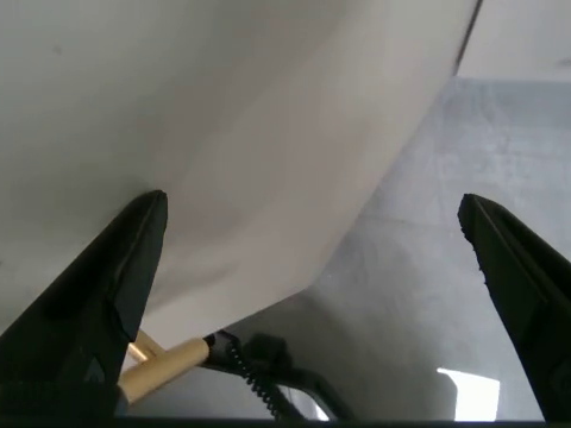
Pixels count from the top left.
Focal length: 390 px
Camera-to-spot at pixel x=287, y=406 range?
470 millimeters
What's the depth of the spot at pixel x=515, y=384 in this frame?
614 millimeters
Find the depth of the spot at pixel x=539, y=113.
624 millimeters
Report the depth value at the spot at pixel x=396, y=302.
675 millimeters
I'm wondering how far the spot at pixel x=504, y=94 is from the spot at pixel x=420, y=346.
447 millimeters
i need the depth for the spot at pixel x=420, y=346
660 millimeters
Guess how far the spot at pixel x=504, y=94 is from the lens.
639 millimeters
